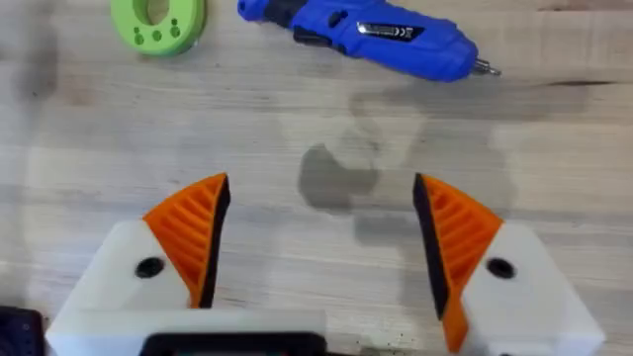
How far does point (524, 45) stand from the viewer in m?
0.306

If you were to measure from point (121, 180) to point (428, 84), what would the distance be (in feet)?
1.084

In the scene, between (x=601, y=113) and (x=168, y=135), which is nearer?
(x=601, y=113)

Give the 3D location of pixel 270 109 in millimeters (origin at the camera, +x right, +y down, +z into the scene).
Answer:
(-49, -61, 351)

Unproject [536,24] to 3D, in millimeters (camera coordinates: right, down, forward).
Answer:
(181, -124, 303)

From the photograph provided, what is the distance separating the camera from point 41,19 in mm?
378

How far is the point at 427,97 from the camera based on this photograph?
325 millimetres

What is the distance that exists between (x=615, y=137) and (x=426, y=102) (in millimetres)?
159

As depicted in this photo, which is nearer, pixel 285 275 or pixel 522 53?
pixel 522 53

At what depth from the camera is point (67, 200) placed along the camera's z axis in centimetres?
40.4

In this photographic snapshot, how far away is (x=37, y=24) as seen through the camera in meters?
0.379

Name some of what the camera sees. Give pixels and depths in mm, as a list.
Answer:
- screwdriver (368, 36): 287 mm
- disc (158, 20): 355 mm

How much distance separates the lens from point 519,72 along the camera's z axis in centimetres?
31.0

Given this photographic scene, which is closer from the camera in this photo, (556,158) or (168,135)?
(556,158)

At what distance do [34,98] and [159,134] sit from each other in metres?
0.152

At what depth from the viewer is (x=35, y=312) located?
0.429 meters

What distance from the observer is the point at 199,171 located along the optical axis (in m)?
0.373
